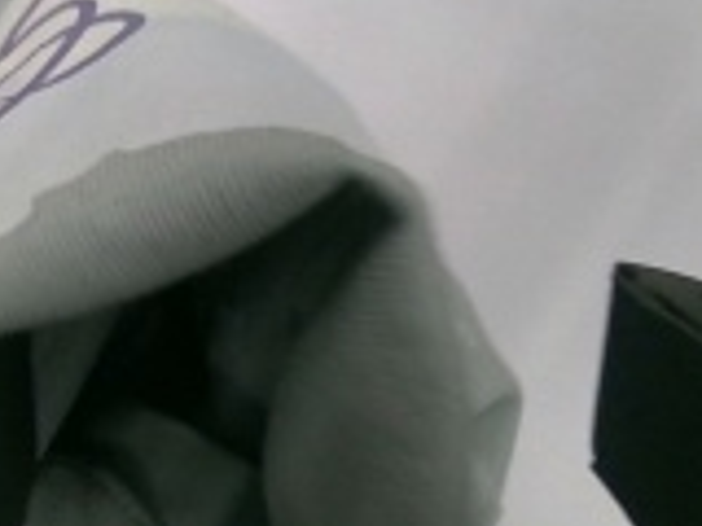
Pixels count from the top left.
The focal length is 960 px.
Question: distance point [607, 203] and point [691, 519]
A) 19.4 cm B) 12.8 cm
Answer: A

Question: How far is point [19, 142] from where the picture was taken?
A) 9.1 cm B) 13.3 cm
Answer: A

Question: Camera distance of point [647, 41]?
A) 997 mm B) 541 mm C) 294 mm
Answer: C

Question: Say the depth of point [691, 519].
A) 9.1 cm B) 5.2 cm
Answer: A

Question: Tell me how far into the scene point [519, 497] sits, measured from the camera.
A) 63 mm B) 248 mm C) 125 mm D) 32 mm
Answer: B

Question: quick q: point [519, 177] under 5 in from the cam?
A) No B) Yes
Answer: A

